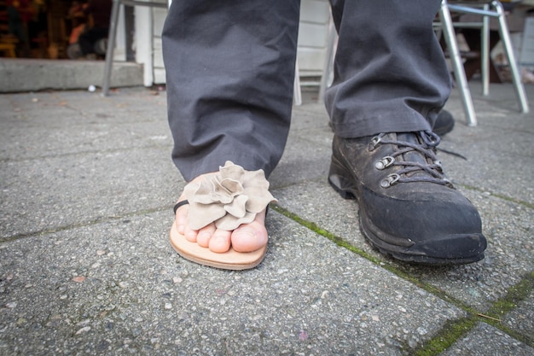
For a two-finger grasp, how wide is the black hiking boot? Tell me briefly.
It's about 11.1 cm across.

Does the sandal stretch wider than 4 cm? True or false?
true

Give me the range from the camera to the sandal sole seen at (214, 257). Tell me briefly.
Estimated at 57.1 cm.

